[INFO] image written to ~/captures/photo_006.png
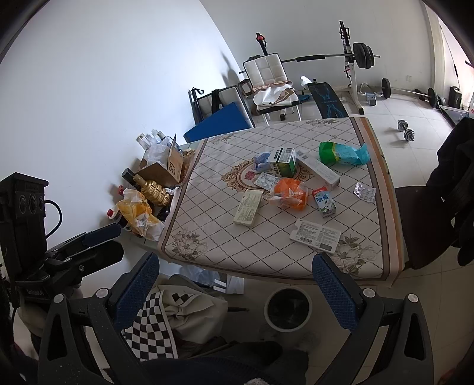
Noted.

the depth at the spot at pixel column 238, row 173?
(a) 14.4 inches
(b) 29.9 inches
(b)
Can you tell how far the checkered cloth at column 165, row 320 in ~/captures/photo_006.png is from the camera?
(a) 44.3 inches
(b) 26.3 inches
(b)
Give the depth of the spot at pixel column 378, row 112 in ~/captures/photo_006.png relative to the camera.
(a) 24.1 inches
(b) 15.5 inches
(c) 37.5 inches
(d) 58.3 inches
(d)
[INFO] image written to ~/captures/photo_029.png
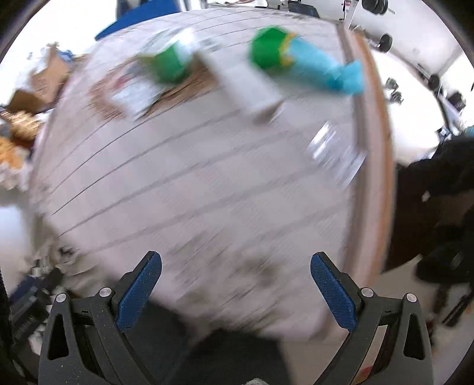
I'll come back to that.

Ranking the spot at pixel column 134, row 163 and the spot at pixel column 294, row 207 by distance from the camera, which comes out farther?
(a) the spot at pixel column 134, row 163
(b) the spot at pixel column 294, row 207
(a)
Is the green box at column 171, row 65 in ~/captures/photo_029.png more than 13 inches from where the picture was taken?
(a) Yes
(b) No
(b)
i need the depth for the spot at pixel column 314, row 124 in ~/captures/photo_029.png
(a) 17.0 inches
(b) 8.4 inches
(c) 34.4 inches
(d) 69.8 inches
(b)
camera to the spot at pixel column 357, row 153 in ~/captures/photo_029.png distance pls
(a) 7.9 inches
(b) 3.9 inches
(a)
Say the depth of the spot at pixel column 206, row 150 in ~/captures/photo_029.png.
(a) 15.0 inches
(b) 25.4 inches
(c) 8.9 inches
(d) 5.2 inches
(c)
